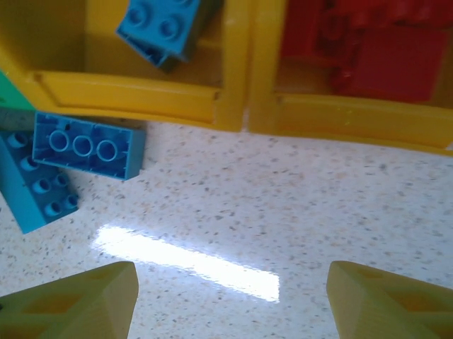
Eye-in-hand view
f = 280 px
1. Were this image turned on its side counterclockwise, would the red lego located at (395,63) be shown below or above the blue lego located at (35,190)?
above
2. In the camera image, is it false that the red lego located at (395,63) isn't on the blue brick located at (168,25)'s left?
no
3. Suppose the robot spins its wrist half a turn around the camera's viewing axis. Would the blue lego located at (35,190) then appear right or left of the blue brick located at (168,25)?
right
